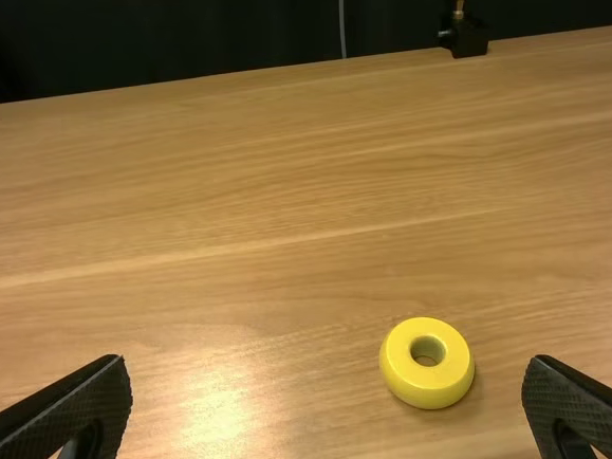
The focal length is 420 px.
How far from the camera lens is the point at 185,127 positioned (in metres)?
0.467

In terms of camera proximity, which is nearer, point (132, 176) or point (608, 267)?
point (608, 267)

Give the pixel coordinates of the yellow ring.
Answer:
[427,382]

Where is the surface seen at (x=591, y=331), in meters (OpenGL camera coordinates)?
(0.164, -0.058, -0.229)

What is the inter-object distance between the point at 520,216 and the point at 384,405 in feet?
0.607

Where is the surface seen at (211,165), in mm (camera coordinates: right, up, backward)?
(-90, 61, -401)

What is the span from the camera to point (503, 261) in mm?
275

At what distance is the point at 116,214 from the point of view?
0.358 metres

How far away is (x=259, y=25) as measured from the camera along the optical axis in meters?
0.563

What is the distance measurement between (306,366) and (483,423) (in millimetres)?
95

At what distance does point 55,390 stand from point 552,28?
744mm

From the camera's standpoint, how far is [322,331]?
0.815 ft

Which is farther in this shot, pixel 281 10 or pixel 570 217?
pixel 281 10

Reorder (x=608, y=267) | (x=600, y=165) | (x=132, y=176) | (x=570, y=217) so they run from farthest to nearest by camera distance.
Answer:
(x=132, y=176) > (x=600, y=165) > (x=570, y=217) > (x=608, y=267)

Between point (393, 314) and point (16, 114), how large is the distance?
54.9 centimetres

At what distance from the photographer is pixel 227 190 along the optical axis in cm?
36.8

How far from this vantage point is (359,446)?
7.73 inches

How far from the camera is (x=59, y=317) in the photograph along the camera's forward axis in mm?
277
